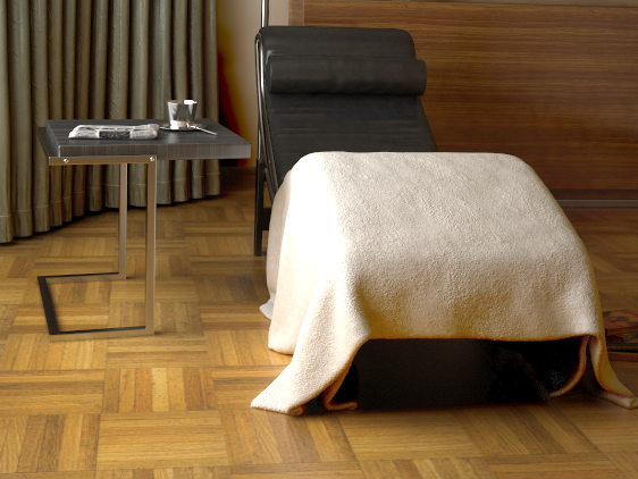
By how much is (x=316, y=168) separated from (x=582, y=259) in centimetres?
68

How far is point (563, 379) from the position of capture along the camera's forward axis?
244 cm

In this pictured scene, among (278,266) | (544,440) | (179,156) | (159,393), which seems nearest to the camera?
(544,440)

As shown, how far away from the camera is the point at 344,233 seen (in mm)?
2292

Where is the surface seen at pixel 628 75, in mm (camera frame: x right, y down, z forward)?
(1370, -729, 4457)

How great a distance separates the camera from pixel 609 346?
2.71 m

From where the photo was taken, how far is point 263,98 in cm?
354

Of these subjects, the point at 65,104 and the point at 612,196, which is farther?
the point at 612,196

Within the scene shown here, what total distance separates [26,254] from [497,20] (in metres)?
2.21

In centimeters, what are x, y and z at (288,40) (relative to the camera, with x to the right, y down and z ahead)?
(-11, -72, 358)

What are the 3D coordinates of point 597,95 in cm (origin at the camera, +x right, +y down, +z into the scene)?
(123, -64, 445)

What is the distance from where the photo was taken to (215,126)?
2.99 meters

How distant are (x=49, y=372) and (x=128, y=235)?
136cm

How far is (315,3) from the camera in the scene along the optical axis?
413 cm

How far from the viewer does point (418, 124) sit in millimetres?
3487

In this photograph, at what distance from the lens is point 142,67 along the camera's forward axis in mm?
4014

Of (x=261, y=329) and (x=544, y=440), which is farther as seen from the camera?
(x=261, y=329)

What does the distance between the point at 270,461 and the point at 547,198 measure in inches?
37.8

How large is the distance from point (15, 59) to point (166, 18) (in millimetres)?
790

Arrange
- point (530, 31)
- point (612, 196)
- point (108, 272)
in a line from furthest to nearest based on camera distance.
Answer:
point (612, 196) > point (530, 31) > point (108, 272)

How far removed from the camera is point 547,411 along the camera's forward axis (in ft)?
7.78

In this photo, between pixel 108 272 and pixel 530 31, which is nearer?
pixel 108 272

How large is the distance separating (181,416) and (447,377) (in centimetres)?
69
